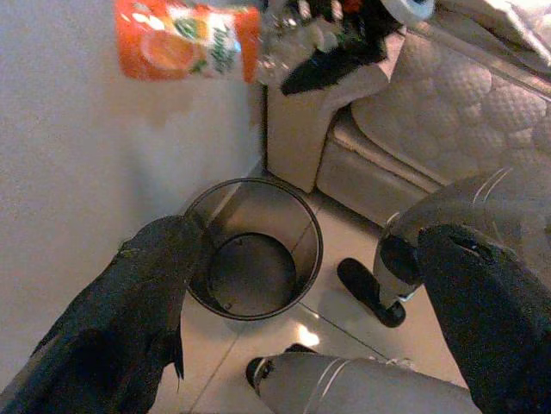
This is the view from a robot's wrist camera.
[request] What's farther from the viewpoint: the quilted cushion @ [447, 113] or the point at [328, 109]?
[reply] point at [328, 109]
